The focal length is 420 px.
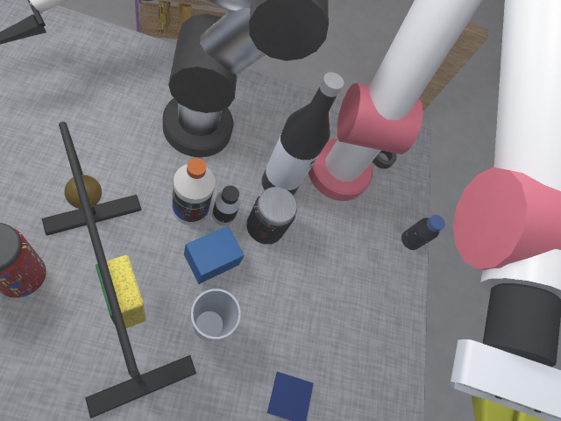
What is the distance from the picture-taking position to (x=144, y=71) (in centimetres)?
88.2

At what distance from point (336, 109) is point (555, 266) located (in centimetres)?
67.1

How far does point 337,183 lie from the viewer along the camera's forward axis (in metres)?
0.84

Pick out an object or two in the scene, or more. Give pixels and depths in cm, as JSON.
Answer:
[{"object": "jar", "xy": [3, 260], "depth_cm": 52.8}, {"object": "bottle", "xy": [192, 192], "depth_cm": 66.3}, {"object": "tile", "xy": [290, 397], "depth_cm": 67.6}]

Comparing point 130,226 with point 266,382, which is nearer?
point 266,382

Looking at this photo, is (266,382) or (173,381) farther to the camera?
(266,382)

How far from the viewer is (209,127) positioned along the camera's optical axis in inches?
31.23

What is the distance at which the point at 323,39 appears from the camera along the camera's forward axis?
0.57m

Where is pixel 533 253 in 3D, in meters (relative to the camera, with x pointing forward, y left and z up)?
(0.385, -0.227, -0.039)

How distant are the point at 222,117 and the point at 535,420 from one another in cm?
69.0

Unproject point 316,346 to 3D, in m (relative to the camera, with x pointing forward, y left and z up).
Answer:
(0.729, -0.062, -0.237)

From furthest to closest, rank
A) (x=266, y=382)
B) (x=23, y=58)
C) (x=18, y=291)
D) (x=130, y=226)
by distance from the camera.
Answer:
(x=23, y=58) > (x=130, y=226) > (x=266, y=382) > (x=18, y=291)

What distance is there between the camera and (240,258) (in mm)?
711

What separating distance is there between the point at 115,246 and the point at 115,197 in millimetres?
95

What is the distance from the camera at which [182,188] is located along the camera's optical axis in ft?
2.17

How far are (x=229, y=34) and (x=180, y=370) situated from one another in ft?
1.69

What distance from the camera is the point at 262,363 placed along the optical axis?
2.275ft

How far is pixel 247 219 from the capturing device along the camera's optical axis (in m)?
0.78
